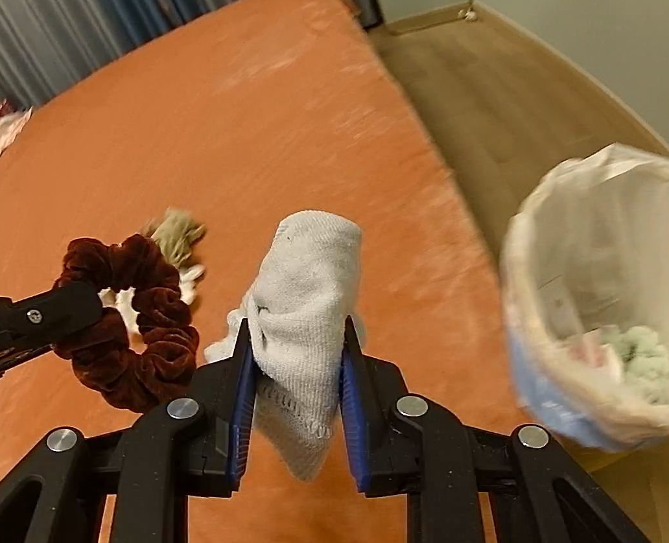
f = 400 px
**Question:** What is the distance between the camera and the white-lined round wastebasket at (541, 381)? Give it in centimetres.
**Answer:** 23 centimetres

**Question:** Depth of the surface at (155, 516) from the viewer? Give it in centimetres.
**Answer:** 5 centimetres

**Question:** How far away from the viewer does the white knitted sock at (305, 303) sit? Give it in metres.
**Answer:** 0.12 metres

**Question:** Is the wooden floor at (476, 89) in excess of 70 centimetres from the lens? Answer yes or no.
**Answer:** Yes

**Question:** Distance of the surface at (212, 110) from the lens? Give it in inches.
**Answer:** 26 inches

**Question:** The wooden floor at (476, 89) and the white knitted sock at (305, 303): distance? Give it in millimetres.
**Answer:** 1434 millimetres

